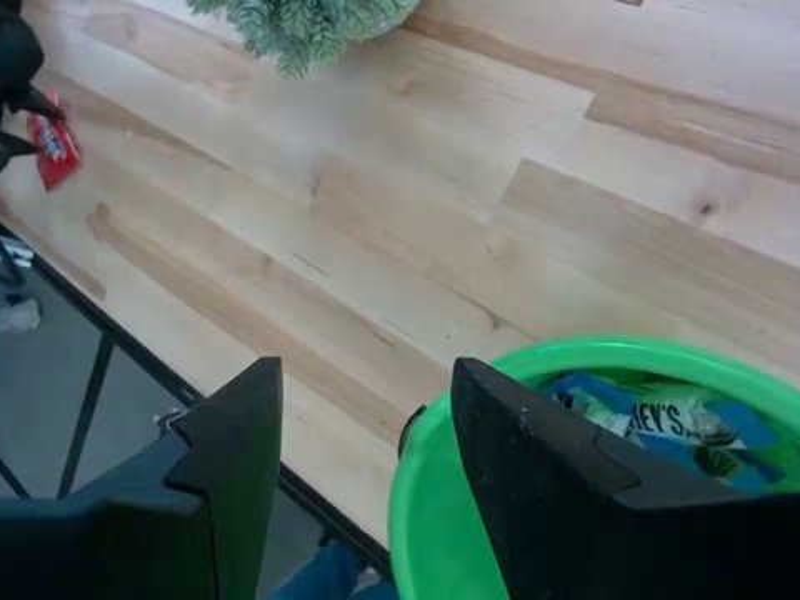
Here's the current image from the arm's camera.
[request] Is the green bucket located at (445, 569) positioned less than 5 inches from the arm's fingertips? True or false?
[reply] false
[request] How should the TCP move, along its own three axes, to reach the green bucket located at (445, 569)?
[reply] 1.6 inches to the right, then 5.6 inches down, then 3.5 inches forward
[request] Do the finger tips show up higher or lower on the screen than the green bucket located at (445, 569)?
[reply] higher
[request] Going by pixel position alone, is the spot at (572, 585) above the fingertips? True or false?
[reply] false
